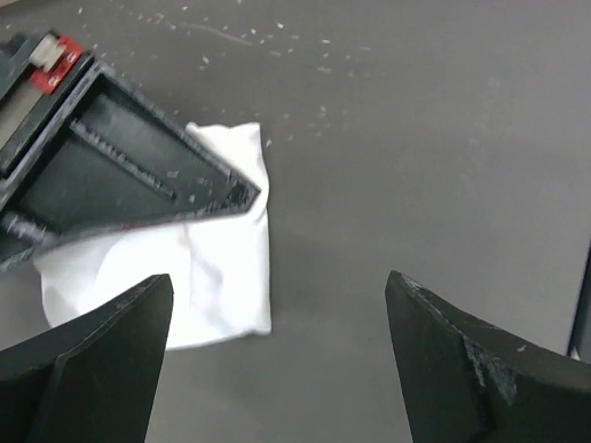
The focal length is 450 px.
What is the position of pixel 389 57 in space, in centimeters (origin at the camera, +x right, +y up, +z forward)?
(4.1, 7.1, 19.6)

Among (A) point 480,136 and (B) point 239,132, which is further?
(B) point 239,132

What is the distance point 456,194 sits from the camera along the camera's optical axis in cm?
18.2

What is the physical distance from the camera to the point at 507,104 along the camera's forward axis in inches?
7.06

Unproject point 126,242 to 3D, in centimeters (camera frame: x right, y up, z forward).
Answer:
(-8.5, -1.0, 22.2)

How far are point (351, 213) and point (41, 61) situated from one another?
0.419ft

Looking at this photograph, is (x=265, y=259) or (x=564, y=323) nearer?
(x=564, y=323)

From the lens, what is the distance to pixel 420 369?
113 mm

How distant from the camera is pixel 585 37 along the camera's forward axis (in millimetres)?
173

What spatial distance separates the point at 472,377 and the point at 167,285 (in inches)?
3.81

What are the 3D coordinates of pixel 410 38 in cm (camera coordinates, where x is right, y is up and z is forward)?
(4.9, 7.8, 19.4)

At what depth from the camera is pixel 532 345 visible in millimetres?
90

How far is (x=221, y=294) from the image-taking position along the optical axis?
204 millimetres

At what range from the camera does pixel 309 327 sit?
196 mm

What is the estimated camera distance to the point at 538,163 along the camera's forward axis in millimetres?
174

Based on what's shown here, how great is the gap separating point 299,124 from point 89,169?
0.093m

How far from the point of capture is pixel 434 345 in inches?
4.05

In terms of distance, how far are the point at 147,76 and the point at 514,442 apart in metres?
0.230

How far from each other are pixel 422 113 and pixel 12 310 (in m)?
0.247

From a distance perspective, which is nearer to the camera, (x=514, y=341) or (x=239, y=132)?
(x=514, y=341)

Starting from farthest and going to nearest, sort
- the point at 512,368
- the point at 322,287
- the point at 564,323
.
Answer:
the point at 322,287 > the point at 564,323 > the point at 512,368

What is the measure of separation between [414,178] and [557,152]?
0.172 ft

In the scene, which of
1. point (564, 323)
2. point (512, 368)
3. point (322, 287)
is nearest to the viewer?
point (512, 368)
